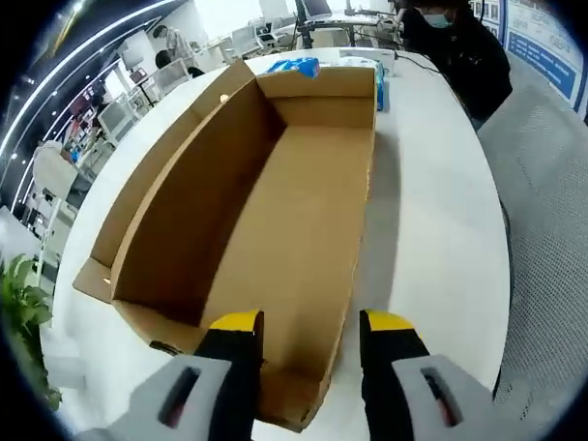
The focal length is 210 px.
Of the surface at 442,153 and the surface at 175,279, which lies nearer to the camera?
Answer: surface at 175,279
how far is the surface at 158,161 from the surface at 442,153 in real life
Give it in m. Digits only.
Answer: 0.405
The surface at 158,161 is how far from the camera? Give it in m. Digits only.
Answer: 0.259
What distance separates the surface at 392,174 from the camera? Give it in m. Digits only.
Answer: 0.198
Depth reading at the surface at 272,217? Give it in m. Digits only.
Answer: 0.204
